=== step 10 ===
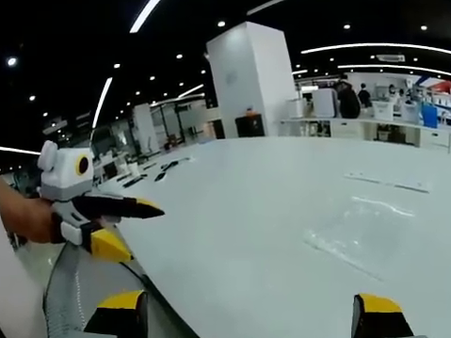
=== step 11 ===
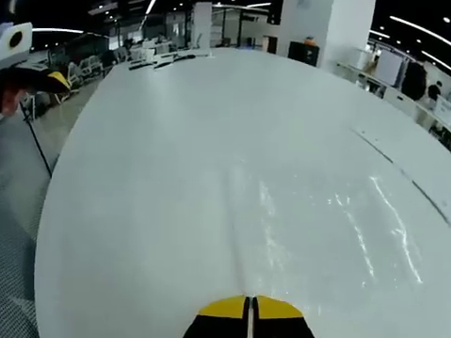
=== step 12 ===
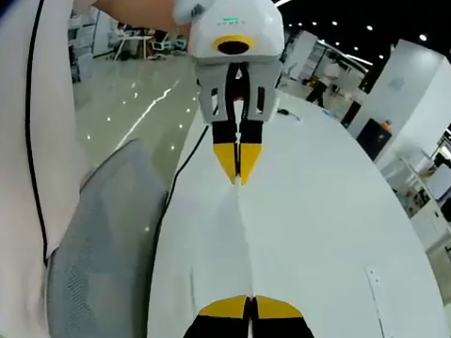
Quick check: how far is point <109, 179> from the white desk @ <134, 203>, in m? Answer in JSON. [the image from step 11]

{"value_m": 0.07}

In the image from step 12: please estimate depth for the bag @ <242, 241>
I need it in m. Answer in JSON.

{"value_m": 0.42}

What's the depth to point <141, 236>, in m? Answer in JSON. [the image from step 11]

{"value_m": 0.17}

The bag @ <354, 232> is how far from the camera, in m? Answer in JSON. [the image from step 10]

{"value_m": 0.30}

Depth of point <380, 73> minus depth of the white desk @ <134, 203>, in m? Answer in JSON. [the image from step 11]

{"value_m": 1.43}

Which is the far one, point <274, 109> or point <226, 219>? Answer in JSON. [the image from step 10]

{"value": "point <274, 109>"}

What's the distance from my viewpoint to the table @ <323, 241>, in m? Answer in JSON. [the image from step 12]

{"value_m": 0.48}

